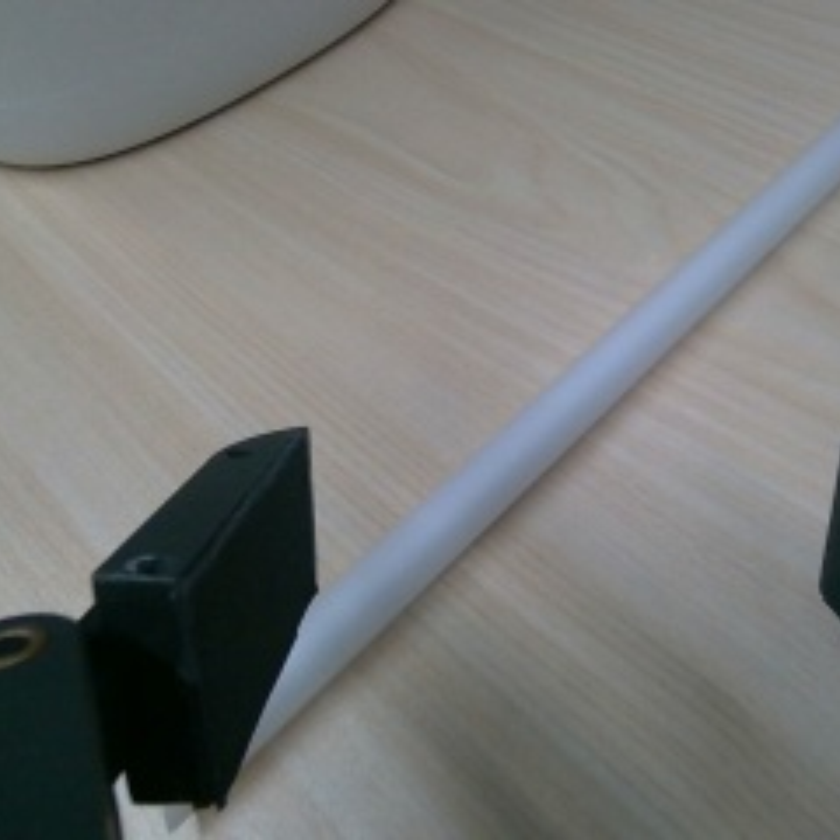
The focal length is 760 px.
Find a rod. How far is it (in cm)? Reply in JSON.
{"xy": [351, 614], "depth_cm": 12.8}
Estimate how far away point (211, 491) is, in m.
0.078
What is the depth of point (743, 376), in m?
0.158
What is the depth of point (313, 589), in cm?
9.4
